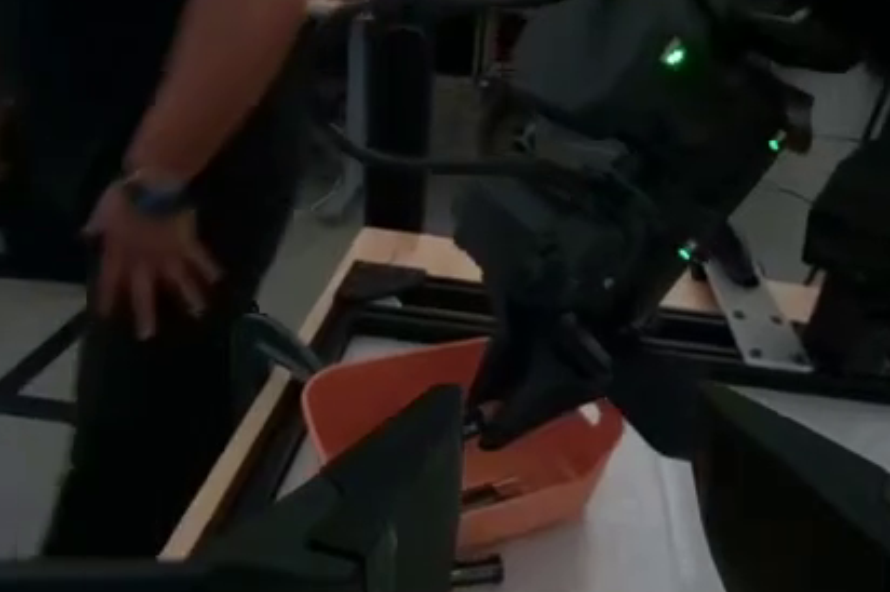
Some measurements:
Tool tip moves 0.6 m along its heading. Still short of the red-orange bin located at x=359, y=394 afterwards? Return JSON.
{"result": false}
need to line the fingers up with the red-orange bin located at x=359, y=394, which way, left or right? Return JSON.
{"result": "left"}
